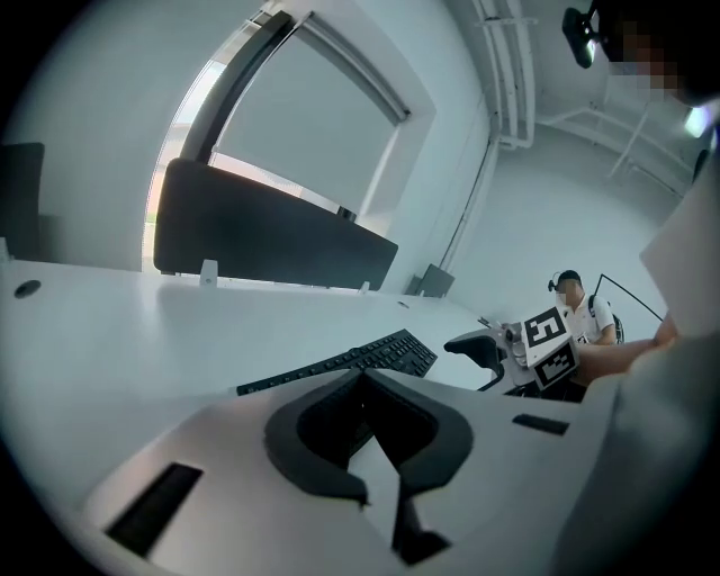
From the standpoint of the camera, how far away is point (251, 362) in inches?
8.22

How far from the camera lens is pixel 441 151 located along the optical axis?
760 millimetres

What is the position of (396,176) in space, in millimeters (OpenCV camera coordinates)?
(177, -544, 730)

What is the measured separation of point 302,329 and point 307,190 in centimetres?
60.2

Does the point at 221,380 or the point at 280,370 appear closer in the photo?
the point at 221,380

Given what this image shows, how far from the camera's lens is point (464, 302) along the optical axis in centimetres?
169.1

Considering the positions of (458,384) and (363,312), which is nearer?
(458,384)

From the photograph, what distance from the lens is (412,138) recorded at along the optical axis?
67.1 centimetres

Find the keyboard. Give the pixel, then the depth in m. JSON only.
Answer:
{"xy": [349, 361], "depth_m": 0.270}

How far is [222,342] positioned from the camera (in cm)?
21.1

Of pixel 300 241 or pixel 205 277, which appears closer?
pixel 205 277

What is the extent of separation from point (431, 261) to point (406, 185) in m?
0.79

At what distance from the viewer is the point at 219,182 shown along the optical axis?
0.24 metres

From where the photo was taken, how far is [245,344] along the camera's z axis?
232 millimetres

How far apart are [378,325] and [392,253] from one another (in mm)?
359

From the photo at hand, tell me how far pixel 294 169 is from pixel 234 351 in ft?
2.10

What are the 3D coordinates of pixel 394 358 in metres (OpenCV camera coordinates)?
(0.071, 0.147, 0.334)

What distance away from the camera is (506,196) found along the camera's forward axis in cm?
135.2
